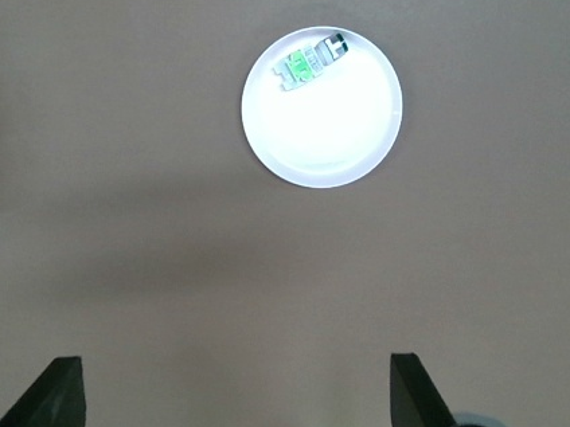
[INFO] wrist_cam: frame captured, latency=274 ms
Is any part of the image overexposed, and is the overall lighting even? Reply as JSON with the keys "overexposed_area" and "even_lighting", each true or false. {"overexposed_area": true, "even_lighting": false}
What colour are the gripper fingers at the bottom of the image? Very dark, nearly black
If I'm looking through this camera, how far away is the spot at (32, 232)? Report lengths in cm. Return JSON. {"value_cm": 63.4}
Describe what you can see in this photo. A round white plate sits on a plain brownish-grey surface, with a small grey and green object near its upper edge. Two dark gripper fingers show at the bottom of the photo, and part of a greyish curved item is just visible at the lower right edge.
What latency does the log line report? The log line reports a latency of 274 ms.
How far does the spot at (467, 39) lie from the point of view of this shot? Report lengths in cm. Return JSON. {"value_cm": 59.1}
